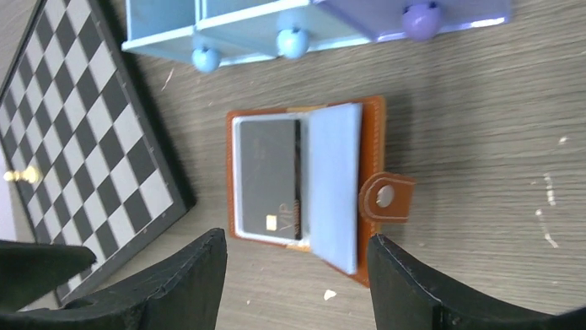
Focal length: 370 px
Along the camera's depth axis, the brown card holder at pixel column 384, row 186 relative to the chessboard at pixel column 78, row 129 is closer.
Toward the chessboard at pixel column 78, row 129, the brown card holder at pixel column 384, row 186 must move in the image in this vertical direction: up.
Horizontal move in the image needed to bring the dark card to the brown card holder at pixel column 384, row 186: right.
Relative to the dark card, the chessboard at pixel column 78, row 129 in camera depth is farther.
